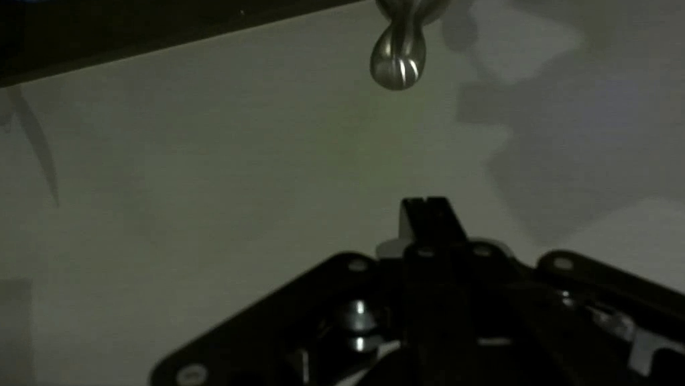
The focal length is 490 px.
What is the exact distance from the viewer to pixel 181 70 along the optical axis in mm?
466

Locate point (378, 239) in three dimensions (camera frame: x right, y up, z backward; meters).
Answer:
(0.029, -0.037, -0.393)

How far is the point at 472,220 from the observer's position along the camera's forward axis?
0.371m

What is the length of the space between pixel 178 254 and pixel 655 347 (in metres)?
0.412

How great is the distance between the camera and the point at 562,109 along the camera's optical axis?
0.357 meters

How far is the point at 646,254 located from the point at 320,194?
0.240m

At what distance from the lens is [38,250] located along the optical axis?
20.13 inches

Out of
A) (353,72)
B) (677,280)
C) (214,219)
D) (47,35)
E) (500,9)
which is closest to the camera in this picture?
(677,280)

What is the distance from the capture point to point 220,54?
0.453 m

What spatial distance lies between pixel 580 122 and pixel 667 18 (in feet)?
0.294

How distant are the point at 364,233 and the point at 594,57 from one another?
21.4 cm

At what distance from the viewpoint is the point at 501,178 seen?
36.7 cm

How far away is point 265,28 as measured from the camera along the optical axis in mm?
439

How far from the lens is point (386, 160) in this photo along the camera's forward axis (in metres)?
0.396

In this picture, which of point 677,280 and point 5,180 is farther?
point 5,180

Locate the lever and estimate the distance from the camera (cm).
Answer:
[401,51], 26.8 cm

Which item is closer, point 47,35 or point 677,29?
point 677,29

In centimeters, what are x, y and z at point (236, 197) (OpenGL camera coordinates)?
(-9.4, -0.3, -43.8)
